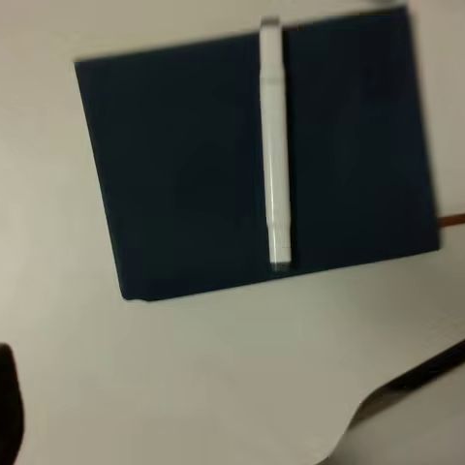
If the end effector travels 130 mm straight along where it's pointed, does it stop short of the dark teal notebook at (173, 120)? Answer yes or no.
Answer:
Yes
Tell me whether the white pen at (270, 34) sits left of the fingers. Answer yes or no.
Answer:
No
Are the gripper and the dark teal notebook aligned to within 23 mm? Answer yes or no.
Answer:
No
